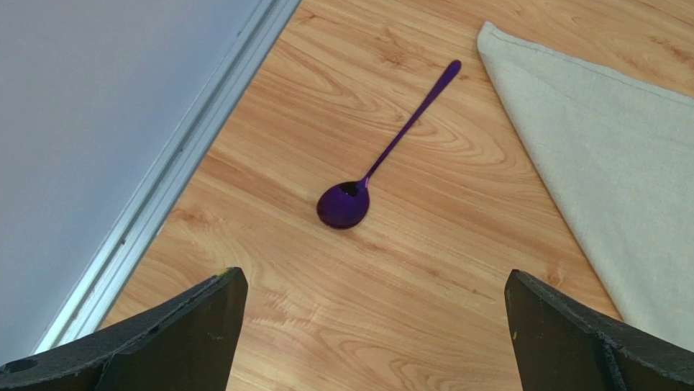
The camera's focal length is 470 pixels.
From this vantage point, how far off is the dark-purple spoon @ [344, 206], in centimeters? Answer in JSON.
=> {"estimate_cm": 38.5}
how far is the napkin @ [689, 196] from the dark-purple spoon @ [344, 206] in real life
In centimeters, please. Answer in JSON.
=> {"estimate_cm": 32.3}
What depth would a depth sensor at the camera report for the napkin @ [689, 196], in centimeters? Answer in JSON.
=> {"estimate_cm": 41.3}
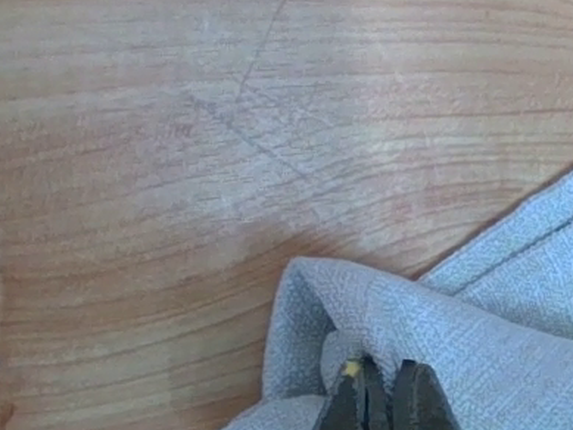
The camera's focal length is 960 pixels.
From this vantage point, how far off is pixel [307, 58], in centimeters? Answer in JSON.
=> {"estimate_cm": 16.3}
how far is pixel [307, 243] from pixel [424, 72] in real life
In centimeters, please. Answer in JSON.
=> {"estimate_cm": 3.7}
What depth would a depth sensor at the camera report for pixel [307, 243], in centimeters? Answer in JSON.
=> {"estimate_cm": 17.0}
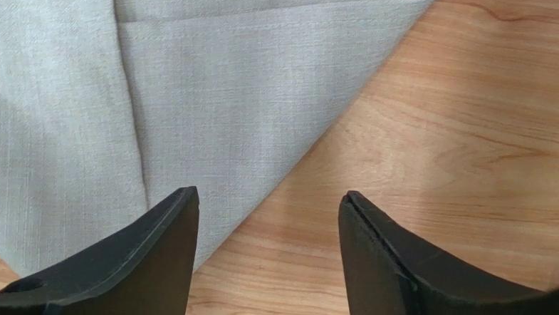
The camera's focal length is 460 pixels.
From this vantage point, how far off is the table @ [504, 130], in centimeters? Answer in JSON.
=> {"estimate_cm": 22.6}
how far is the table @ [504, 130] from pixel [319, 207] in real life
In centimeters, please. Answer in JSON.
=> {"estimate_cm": 9.8}
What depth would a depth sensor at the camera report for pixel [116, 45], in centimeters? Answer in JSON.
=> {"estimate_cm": 23.0}
